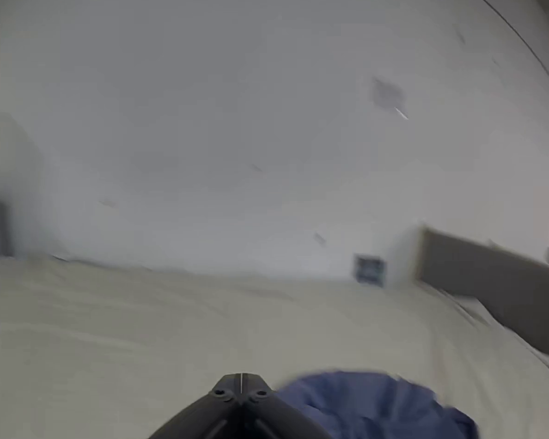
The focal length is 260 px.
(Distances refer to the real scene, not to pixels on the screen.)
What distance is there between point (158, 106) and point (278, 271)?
93.6 cm

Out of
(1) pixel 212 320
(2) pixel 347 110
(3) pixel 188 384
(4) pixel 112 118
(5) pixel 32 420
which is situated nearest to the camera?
(5) pixel 32 420

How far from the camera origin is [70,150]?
978 mm

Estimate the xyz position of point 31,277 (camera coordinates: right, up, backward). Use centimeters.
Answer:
(-87.4, -17.7, -65.4)

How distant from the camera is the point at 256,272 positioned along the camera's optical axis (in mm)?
1174

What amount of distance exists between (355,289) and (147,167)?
110.2 centimetres

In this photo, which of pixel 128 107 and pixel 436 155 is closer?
pixel 128 107

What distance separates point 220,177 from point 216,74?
49.0 centimetres

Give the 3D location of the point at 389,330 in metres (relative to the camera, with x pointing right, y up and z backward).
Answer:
(0.386, -0.344, -0.758)

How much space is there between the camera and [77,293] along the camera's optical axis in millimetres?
645

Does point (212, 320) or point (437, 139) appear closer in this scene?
point (212, 320)

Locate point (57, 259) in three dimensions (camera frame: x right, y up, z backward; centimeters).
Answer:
(-97.8, -14.7, -90.7)

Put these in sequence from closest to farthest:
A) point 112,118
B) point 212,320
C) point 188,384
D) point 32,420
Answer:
point 32,420 < point 188,384 < point 212,320 < point 112,118

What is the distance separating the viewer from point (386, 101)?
1245 mm

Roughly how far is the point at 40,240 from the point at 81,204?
1.066 ft

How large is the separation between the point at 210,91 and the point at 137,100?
0.337 meters

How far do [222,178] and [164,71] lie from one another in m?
0.585

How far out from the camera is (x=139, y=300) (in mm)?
705

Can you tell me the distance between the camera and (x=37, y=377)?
0.270m

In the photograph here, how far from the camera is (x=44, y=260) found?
85.5cm

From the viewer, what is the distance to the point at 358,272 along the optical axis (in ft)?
4.165

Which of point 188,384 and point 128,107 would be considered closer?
point 188,384

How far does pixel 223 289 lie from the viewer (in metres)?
0.922
